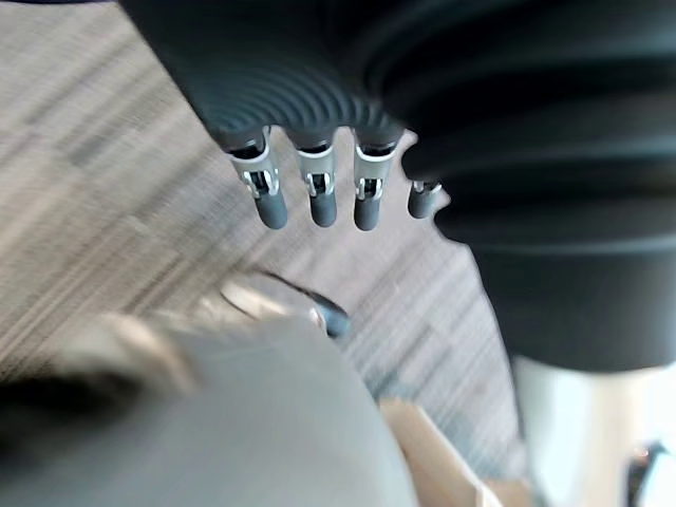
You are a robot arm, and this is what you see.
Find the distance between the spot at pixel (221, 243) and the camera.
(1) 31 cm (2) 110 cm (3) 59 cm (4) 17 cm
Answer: (3)
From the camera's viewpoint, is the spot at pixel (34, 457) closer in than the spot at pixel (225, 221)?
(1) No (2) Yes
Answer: (2)
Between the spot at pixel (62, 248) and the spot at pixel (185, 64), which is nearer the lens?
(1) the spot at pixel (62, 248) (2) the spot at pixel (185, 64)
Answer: (2)
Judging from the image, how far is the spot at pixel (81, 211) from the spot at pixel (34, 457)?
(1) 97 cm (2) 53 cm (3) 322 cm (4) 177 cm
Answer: (2)
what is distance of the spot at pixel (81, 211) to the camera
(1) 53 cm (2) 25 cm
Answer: (1)
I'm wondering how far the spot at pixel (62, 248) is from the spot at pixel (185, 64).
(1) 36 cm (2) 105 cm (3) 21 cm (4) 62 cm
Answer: (4)
